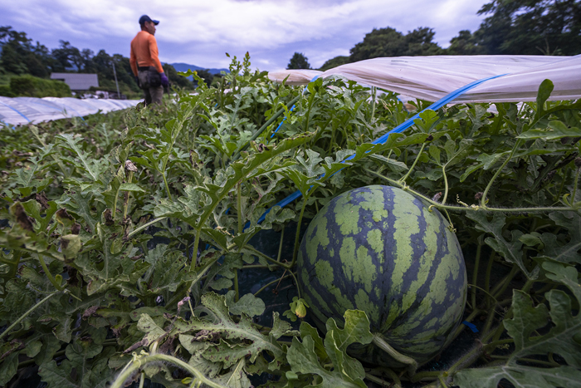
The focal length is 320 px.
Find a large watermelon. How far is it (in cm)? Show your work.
Pixel: (385, 270)
Edges: (324, 207), (450, 336)
Size in pixels = sqrt((450 - 324)^2 + (336 - 207)^2) = 180 px
Real size: about 28.2 cm
Depth = focal length * real size / size in pixels = 320 * 28.2 / 180 = 50.1 cm
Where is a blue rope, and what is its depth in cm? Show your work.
Pixel: (397, 129)
Edges: (245, 226), (504, 74)
Size in pixels = sqrt((504 - 245)^2 + (226 - 74)^2) = 300 px
Real size: about 59.3 cm
Depth = focal length * real size / size in pixels = 320 * 59.3 / 300 = 63.3 cm
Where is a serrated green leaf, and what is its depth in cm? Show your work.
Pixel: (231, 332)
Edges: (177, 318), (283, 359)
Size in pixels = sqrt((283 - 177)^2 + (359 - 318)^2) = 114 px
Real size: about 16.2 cm
Depth = focal length * real size / size in pixels = 320 * 16.2 / 114 = 45.5 cm
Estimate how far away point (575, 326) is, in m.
0.388
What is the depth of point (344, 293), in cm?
49.5
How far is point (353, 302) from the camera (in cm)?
49.1
